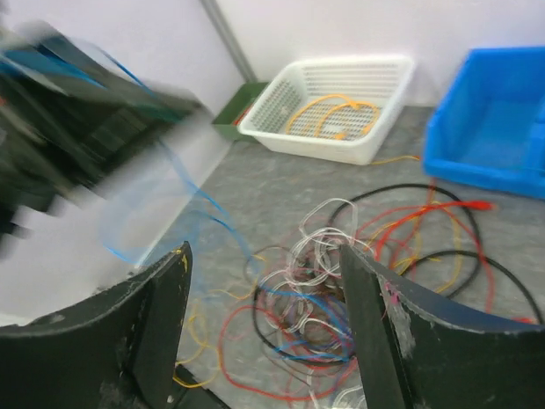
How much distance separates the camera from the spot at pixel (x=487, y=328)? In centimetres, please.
About 6.1 cm.
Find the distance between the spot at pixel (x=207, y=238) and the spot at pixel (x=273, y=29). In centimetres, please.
The distance is about 54.4 cm.
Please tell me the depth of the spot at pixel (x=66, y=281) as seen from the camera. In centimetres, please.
It's 79.7 cm away.
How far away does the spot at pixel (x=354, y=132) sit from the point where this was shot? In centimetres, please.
I'd say 78.2 cm.
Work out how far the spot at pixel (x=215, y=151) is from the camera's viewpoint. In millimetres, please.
Roughly 1030 mm from the viewpoint.
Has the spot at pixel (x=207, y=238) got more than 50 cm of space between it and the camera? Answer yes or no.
Yes
